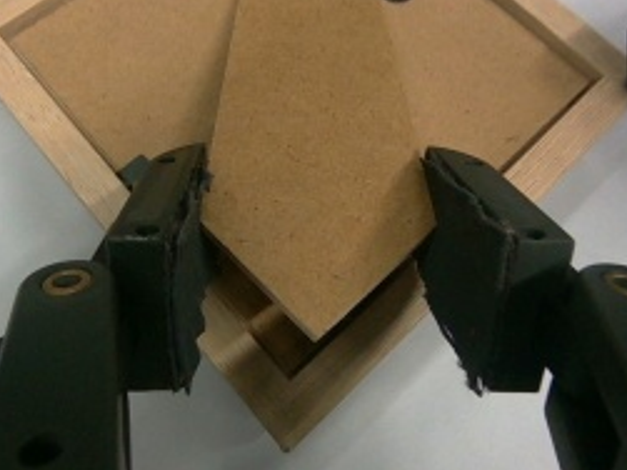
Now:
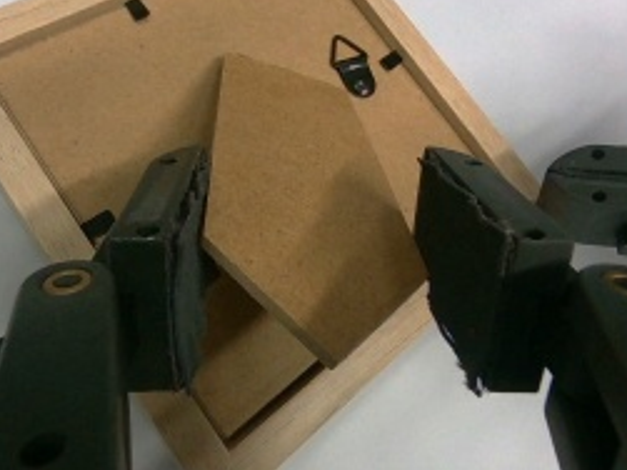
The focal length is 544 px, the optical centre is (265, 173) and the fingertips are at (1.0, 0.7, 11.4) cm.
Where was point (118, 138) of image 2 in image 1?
[145, 84]
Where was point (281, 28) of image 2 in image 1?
out of view
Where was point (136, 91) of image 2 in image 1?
[158, 36]
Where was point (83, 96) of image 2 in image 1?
[107, 50]
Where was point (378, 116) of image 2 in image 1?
[421, 18]
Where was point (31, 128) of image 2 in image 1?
[60, 89]
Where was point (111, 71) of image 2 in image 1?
[131, 22]
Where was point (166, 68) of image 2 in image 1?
[185, 9]
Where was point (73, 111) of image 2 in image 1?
[99, 66]
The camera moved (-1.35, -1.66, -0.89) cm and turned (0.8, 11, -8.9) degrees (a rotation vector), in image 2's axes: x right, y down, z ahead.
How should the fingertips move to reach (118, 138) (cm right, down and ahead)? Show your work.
Same point in image 1: (145, 84)
Lens distortion: small
Without the rotation = (145, 84) rotated by (-0.8, -11, 8.9) degrees = (46, 60)
Disparity in y = 60 - 138 = -78 px
Pixels from centre = 60 - 173 = -113 px
Depth = (focal length * move down - pixels from centre * move ahead) / disparity = (544 * (-1.66) - (-113) * (-0.89)) / (-78) = (-903.04 - 100.57) / (-78) = -1003.61 / (-78) = 12.9 cm
Right of the camera = (x - centre x) * depth / focal length = (118 - 265) * 12.9 / 544 = -3.5 cm
Down from the camera = (y - centre y) * depth / focal length = (138 - 173) * 12.9 / 544 = -0.8 cm
From the fingertips = (right, down, depth) - fingertips = (-3.5, -0.8, 12.9) - (1.0, 0.7, 11.4) = (-4.5, -1.5, 1.5) cm
Between the fingers? no
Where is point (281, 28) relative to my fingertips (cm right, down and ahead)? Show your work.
Same point in image 1: out of view, so can't triangulate
Estimated depth ≈ 15.2 cm
Right of the camera = (x - centre x) * depth / focal length = (281 - 265) * 15.2 / 544 = 0.4 cm
Down from the camera = (y - centre y) * depth / focal length = (28 - 173) * 15.2 / 544 = -4.1 cm
From the fingertips = (right, down, depth) - fingertips = (0.4, -4.1, 15.2) - (1.0, 0.7, 11.4) = (-0.6, -4.8, 3.8) cm
Between the fingers? no
